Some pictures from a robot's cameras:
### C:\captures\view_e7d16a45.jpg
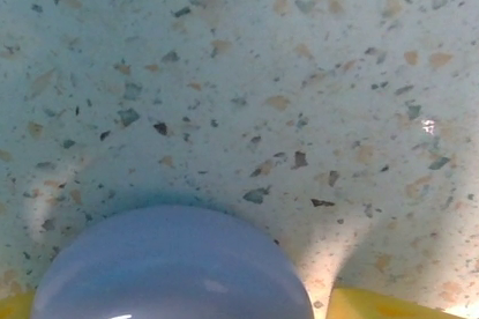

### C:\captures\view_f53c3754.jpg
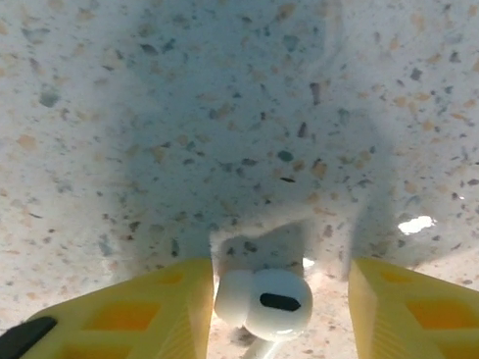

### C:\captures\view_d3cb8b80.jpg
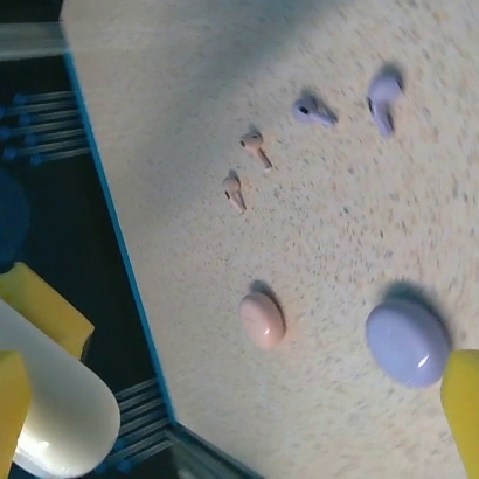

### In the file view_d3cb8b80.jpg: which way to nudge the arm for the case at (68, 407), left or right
left

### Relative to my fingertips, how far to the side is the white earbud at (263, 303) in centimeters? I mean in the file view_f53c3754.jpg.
0.4 cm left

